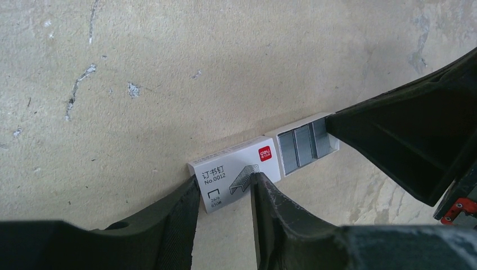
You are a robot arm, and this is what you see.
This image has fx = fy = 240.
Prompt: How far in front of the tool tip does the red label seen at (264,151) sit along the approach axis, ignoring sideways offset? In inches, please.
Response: Still 0.6 inches.

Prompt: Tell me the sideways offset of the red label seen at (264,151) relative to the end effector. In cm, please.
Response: For the red label seen at (264,151): 2.2 centimetres right.

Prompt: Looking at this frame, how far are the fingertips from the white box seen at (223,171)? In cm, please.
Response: It measures 0.9 centimetres.

